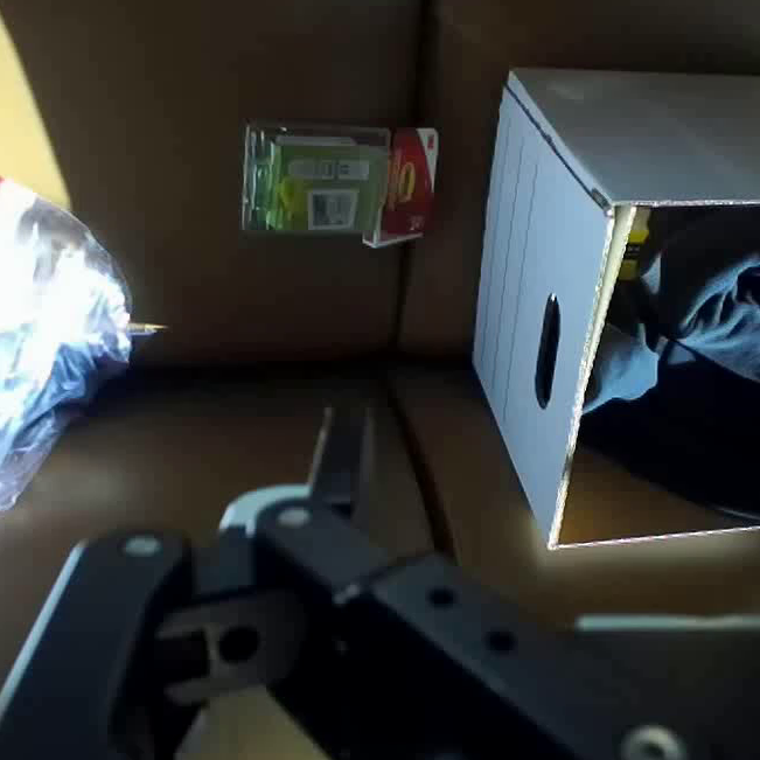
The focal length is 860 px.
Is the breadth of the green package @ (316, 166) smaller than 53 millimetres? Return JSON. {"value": false}
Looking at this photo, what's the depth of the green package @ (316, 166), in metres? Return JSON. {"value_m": 0.722}
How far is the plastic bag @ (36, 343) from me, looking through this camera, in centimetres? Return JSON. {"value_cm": 69.1}
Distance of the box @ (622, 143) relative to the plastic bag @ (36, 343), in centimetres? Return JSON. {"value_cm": 48.6}
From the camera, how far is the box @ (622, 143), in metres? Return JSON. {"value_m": 0.624}
